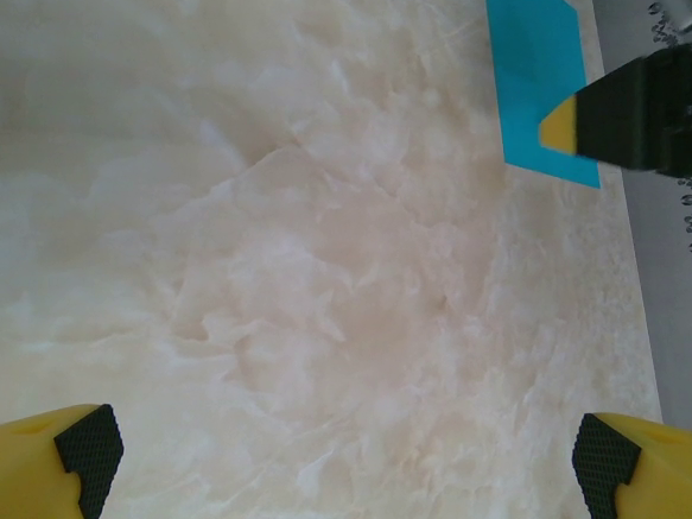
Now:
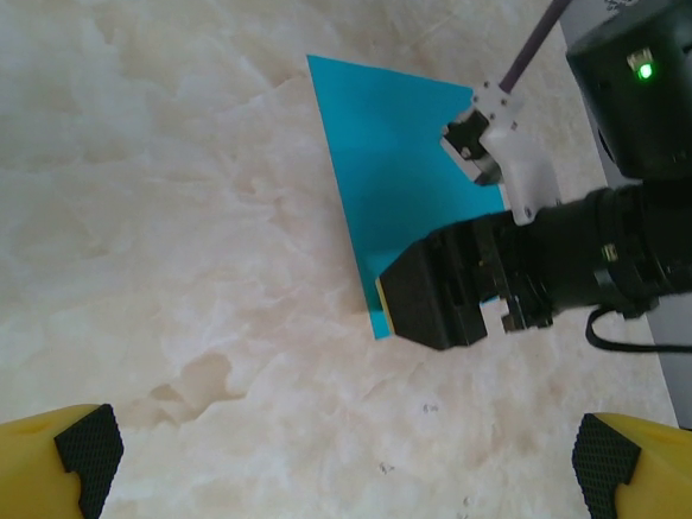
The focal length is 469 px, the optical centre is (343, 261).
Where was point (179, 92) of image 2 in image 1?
[95, 187]
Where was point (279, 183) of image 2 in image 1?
[245, 315]
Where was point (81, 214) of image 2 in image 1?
out of view
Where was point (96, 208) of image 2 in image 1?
out of view
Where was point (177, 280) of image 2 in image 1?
hidden
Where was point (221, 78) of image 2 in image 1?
[167, 159]
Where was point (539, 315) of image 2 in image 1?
moved
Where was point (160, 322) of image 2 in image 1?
out of view
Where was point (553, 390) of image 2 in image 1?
out of view
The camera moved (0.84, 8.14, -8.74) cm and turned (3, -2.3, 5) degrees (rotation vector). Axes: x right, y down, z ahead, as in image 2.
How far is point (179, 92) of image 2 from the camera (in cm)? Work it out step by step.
Same point in image 1: (95, 187)
Lens distortion: small
Corrected for the turn = (95, 187) rotated by (-3, 2.3, -5) degrees = (116, 234)
Shift in y = 234 - 92 = 142 px
Pixels from centre = 234 - 261 = -27 px
Depth = (focal length * move down - pixels from centre * move ahead) / shift = (469 * 8.14 - (-27) * (-8.74)) / 142 = (3817.66 - 235.98) / 142 = 3581.68 / 142 = 25.2 cm
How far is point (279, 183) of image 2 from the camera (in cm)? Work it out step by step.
Same point in image 1: (245, 315)
Lens distortion: small
Corrected for the turn = (245, 315) rotated by (-3, 2.3, -5) degrees = (270, 347)
Shift in y = 347 - 183 = 164 px
Pixels from centre = 347 - 261 = 86 px
Depth = (focal length * move down - pixels from centre * move ahead) / shift = (469 * 8.14 - 86 * (-8.74)) / 164 = (3817.66 - (-751.64)) / 164 = 4569.3 / 164 = 27.9 cm
